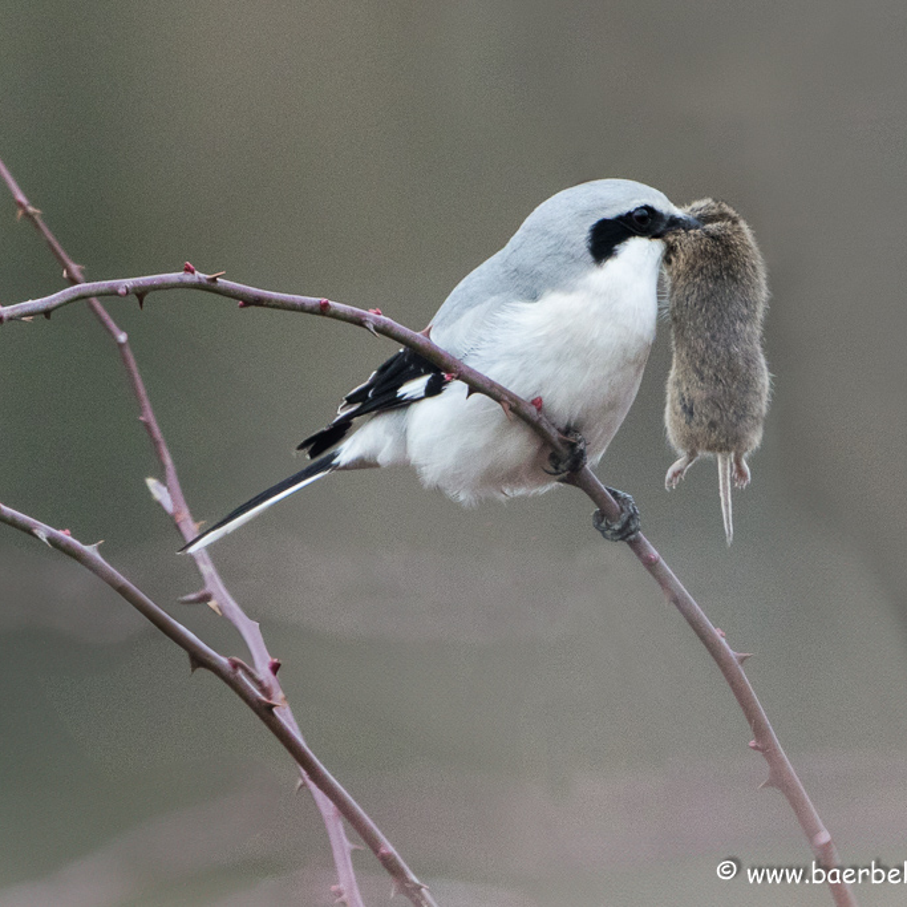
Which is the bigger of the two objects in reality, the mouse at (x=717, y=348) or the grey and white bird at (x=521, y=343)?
the grey and white bird

